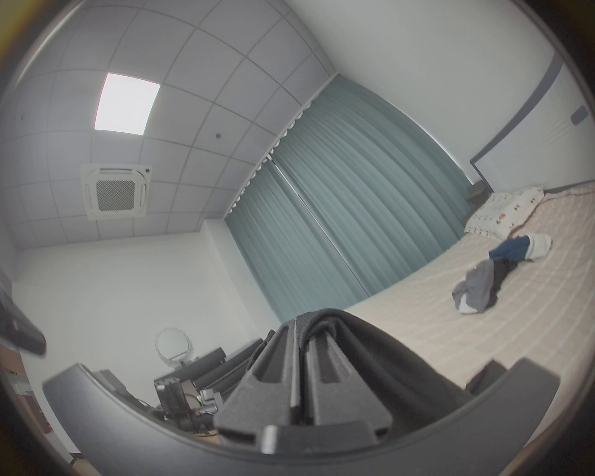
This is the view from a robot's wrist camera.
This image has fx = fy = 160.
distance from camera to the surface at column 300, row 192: 7.2 feet.
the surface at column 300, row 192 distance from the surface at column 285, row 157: 2.1 feet.
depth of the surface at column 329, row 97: 5.9 feet.
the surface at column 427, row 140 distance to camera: 4.2 feet.
